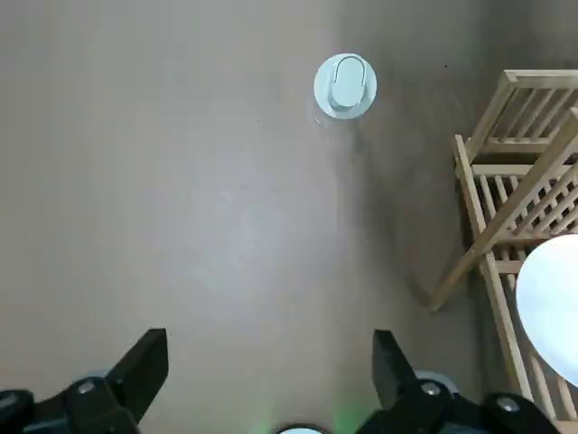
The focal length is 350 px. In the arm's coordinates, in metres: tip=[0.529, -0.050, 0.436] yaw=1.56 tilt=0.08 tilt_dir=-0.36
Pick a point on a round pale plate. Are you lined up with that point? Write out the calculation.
Round pale plate: at (546, 287)
Going straight down, the gripper lands at: (296, 200)
Error right in the picture ≈ 0.307 m
Error up in the picture ≈ -0.082 m
Picture right, in the arm's axes = (cos(yaw), sin(yaw)) = (cos(1.56), sin(1.56)) = (0.011, 1.000)
Picture up, in the arm's axes = (-sin(yaw), cos(yaw)) = (-1.000, 0.011)
Move = error right × picture right + error up × picture up = 0.307 × (0.011, 1.000) + (-0.082) × (-1.000, 0.011) = (0.085, 0.306) m
Goal = tip + move = (0.529, -0.050) + (0.085, 0.306) = (0.614, 0.256) m
Length of the move = √(0.085² + 0.306²) = 0.318 m
Lined up (within 0.02 m)? 0.318 ≥ 0.02, so no
